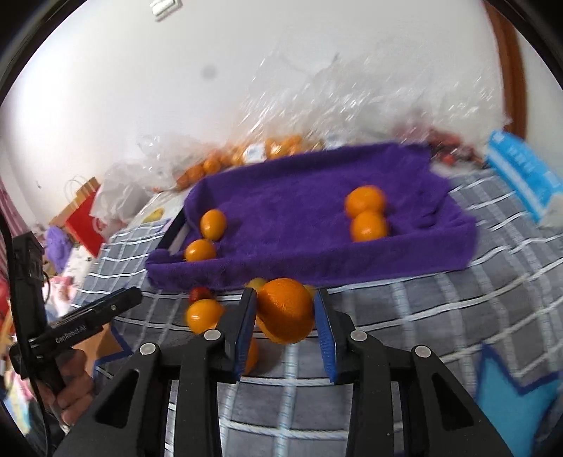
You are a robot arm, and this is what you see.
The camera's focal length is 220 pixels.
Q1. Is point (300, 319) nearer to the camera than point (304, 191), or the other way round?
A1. point (300, 319)

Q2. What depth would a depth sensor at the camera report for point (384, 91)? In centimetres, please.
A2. roughly 24.5 cm

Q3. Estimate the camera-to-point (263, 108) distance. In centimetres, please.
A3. roughly 37.1 cm

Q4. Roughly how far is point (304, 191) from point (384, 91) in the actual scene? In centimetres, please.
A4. roughly 20.5 cm

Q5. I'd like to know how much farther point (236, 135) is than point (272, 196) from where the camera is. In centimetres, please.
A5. roughly 11.8 cm

